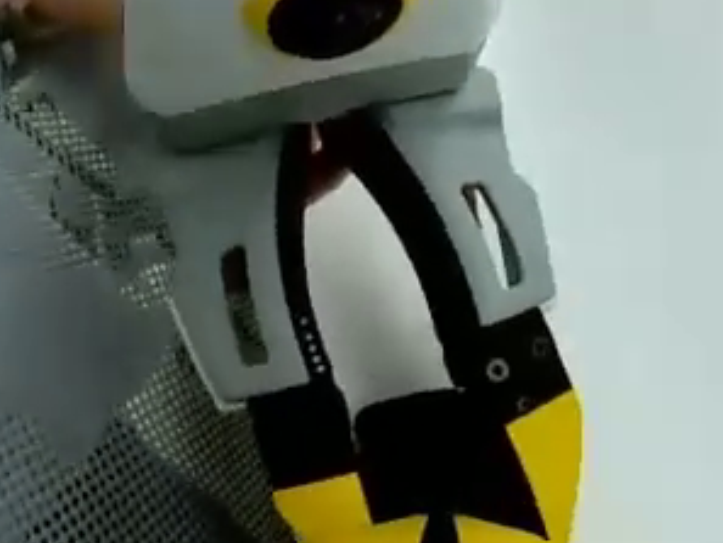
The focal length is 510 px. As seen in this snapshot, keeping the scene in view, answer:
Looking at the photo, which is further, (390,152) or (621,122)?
(621,122)

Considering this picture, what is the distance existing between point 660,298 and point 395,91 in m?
0.142

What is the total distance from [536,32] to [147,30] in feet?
1.330

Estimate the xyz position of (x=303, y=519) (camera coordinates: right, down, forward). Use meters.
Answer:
(-0.015, 0.057, 0.108)

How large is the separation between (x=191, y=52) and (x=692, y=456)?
17.6 cm

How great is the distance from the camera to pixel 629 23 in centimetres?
40.1

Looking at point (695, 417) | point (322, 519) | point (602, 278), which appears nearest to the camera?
point (322, 519)

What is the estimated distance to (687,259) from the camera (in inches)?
7.57

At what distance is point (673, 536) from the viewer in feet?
0.388

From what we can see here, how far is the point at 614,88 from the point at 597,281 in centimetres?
18.8

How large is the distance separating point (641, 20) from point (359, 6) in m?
0.474

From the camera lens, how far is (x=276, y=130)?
0.114m

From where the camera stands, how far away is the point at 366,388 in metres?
0.176

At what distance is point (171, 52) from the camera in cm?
7.5

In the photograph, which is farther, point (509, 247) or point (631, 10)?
point (631, 10)

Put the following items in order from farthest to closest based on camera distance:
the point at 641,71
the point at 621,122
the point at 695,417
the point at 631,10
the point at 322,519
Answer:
the point at 631,10
the point at 641,71
the point at 621,122
the point at 695,417
the point at 322,519

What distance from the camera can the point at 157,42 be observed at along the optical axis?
7.2cm

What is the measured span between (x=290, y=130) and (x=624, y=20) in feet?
1.461

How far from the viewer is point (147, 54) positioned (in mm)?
75

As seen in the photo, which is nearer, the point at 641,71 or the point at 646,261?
the point at 646,261

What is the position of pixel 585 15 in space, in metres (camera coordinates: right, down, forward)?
(0.209, -0.250, 0.417)

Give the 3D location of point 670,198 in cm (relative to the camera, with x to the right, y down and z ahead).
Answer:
(15.3, -3.7, 22.1)

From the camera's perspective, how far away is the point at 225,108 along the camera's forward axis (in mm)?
100
